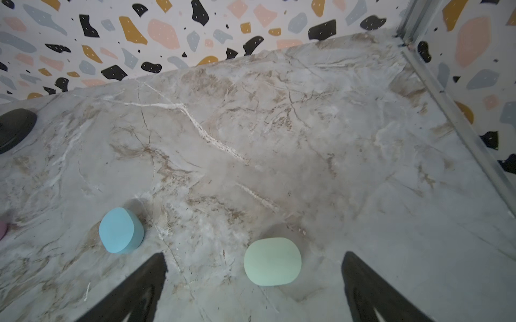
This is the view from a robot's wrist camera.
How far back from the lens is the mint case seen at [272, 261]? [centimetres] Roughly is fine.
It's 18cm away.
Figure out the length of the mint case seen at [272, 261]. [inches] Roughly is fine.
I'd say 2in.
